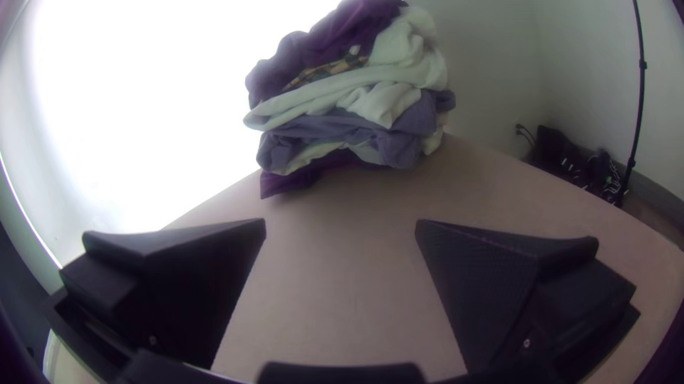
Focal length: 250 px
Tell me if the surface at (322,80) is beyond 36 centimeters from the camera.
No.
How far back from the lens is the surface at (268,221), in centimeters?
~34.1 centimeters.
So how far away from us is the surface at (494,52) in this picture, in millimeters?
~850 millimeters.
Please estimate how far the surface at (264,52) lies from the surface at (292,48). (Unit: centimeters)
~38.4 centimeters.
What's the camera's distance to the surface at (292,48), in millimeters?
~281 millimeters.
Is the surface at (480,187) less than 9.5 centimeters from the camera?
No.
